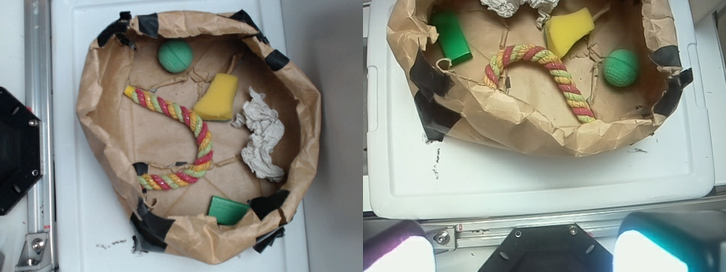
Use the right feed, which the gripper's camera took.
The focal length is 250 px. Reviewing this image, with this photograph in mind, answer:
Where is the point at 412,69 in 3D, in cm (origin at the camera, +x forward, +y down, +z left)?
(19.3, -5.5, 10.7)

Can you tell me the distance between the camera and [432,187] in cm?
28.0

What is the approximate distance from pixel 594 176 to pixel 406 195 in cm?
22.6

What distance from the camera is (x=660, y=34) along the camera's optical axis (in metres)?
0.214

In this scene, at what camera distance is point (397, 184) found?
27.6cm

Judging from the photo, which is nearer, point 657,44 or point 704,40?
point 657,44

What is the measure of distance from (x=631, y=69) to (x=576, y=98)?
0.065m

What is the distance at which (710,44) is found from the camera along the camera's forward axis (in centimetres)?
33.7

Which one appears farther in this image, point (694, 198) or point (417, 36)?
point (694, 198)

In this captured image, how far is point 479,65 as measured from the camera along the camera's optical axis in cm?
30.1

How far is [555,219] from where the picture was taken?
0.948ft

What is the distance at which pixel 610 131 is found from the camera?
20.9cm

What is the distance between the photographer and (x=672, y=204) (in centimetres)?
30.4

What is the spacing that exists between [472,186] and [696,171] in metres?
0.273

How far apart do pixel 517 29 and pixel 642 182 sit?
0.792ft

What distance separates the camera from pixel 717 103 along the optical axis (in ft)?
1.071

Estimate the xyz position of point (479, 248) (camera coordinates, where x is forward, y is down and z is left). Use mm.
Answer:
(277, 132, 76)

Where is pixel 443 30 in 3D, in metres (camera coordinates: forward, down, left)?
(0.292, -0.130, 0.122)

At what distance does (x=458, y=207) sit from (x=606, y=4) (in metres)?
0.301

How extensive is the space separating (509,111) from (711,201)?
286 mm

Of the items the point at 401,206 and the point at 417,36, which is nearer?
the point at 417,36
